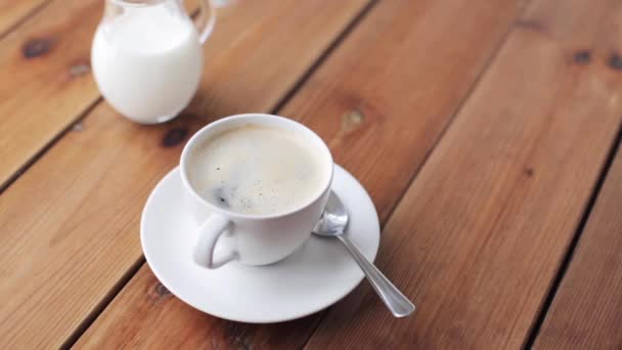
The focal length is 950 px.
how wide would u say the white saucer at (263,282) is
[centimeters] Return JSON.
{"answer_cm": 14.1}
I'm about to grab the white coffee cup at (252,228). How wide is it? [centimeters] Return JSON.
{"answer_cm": 9.9}
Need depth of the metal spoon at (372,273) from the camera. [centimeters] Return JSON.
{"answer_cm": 59.0}
